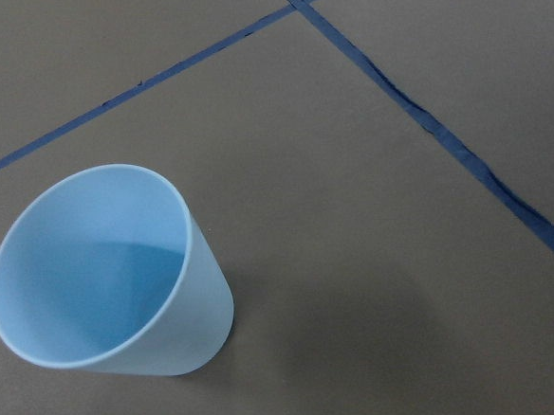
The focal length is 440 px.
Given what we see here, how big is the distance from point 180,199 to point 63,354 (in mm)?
72

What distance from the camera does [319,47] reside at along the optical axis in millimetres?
306

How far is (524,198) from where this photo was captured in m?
0.219

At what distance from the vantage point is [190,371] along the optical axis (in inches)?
8.27

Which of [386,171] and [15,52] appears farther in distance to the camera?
[15,52]

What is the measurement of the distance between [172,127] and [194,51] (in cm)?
7.4

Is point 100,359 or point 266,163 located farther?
point 266,163

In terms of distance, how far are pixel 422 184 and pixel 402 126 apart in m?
0.042

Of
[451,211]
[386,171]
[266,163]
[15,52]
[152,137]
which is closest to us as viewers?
[451,211]

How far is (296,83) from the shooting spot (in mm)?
294

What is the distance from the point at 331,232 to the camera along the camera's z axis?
0.233 metres

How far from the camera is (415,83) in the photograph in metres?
0.271

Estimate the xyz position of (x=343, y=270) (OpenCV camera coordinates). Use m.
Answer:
(0.034, 0.032, 0.221)

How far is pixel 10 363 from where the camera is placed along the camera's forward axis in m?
0.236

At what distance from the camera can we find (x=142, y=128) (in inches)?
11.95

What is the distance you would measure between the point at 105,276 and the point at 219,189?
85 millimetres

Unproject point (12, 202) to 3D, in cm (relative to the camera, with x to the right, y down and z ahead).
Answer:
(-17.6, -0.3, 29.5)

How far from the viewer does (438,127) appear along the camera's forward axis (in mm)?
251

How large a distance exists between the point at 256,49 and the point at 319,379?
0.229 m

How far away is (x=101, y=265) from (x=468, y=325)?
0.167 m

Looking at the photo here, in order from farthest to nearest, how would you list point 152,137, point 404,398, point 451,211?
point 152,137, point 451,211, point 404,398

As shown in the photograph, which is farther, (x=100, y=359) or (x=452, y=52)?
(x=452, y=52)

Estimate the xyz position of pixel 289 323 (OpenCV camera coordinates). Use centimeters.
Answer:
(0.6, 5.6, 21.3)
